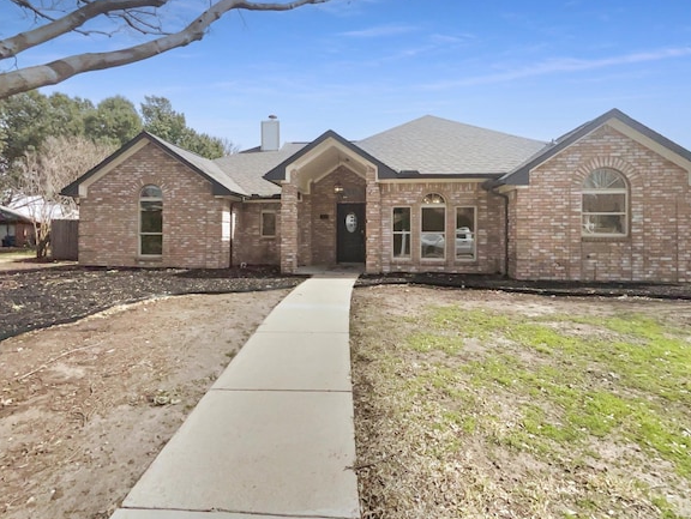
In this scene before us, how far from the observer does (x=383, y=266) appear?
12432 millimetres

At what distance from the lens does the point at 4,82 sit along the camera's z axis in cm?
422

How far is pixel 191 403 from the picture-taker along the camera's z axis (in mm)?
3585

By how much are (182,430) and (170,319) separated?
3.86 m

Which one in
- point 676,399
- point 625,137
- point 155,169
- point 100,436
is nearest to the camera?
point 100,436

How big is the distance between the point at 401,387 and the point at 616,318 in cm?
512

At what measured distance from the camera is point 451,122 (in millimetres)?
17004

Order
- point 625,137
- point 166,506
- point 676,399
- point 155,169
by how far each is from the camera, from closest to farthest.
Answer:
point 166,506, point 676,399, point 625,137, point 155,169

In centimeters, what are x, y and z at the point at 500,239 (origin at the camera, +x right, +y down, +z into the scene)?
(482, -63, 1249)

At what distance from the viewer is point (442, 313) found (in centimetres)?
712

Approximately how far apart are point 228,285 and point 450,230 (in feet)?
22.9

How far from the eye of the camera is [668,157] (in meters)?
10.7

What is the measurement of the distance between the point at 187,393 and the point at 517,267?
982 cm

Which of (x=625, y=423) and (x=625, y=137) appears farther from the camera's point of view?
(x=625, y=137)

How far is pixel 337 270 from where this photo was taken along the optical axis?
12989 mm

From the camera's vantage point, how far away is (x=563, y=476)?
255 cm

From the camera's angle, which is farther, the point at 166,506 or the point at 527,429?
the point at 527,429

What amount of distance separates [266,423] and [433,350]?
2.52m

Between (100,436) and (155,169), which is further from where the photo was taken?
(155,169)

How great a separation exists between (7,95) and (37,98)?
37609 millimetres

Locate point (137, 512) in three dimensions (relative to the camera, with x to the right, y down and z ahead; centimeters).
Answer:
(-114, 138, 218)

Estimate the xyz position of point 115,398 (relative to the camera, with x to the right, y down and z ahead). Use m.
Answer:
(-2.10, 1.28, 3.67)

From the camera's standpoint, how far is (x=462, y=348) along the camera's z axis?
5126mm
